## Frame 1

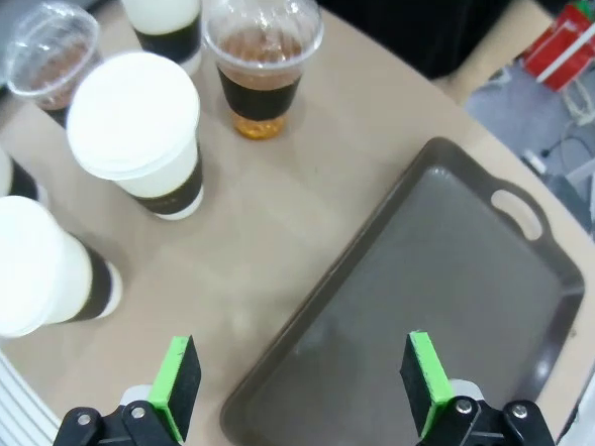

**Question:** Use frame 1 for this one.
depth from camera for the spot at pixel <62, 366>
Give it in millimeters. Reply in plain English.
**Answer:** Around 303 millimeters.

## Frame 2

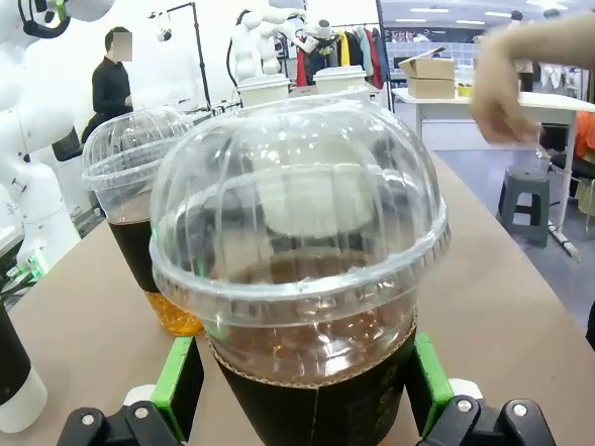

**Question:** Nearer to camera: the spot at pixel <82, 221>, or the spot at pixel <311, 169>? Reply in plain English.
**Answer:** The spot at pixel <311, 169> is closer.

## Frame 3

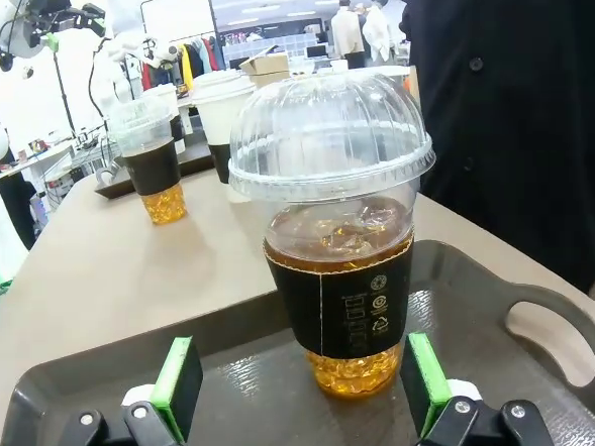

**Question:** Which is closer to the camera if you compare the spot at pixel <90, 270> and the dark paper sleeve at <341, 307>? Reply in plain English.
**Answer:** Looks like the dark paper sleeve at <341, 307>.

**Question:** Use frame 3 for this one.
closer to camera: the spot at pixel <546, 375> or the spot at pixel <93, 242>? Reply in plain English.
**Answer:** The spot at pixel <546, 375>.

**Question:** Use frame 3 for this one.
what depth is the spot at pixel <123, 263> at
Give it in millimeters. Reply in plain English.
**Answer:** 418 millimeters.

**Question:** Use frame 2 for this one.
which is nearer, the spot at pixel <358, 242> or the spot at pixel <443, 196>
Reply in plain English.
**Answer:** Pretty sure it's the spot at pixel <358, 242>.

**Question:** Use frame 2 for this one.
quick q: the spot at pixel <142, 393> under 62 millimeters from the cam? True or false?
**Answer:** False.

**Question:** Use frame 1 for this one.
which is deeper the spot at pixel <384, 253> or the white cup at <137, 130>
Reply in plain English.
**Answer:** I think the spot at pixel <384, 253>.

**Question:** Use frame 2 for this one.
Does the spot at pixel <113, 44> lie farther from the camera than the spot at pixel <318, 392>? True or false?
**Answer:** True.

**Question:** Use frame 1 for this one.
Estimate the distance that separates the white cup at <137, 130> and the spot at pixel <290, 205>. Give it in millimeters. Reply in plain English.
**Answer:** I'd say 197 millimeters.

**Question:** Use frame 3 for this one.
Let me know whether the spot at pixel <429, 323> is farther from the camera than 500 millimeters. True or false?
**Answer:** False.

